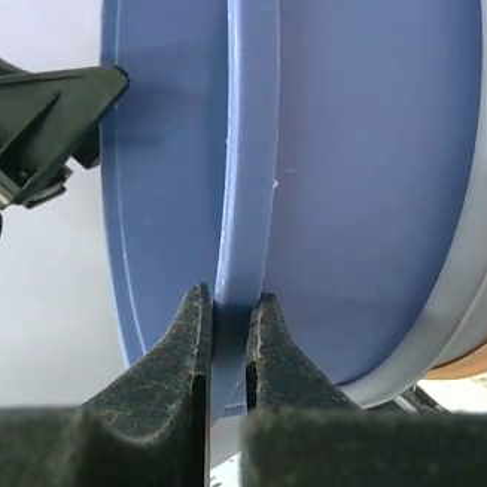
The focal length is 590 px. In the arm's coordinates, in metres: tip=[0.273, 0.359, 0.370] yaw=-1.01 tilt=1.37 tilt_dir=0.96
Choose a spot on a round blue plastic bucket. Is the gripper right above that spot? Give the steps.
Round blue plastic bucket: at (298, 27)
Where the gripper would land: (340, 310)
Gap right in the image ≈ 0.031 m (measured parallel to the ground, though from here the point appears left of the landing spot)
Gap up in the image ≈ 0.062 m
Image right, in the arm's axes = (cos(yaw), sin(yaw)) = (cos(-1.01), sin(-1.01)) = (0.532, -0.847)
Image up, in the arm's axes = (-sin(yaw), cos(yaw)) = (0.847, 0.532)
Move = gap right * image right + gap up * image up = 0.031 * (0.532, -0.847) + 0.062 * (0.847, 0.532) = (0.069, 0.007) m
Target = tip + move = (0.273, 0.359) + (0.069, 0.007) = (0.342, 0.366) m
Distance to move = sqrt(0.069^2 + 0.007^2) = 0.069 m
Lined up (within 0.02 m)? 0.069 >= 0.02, so no
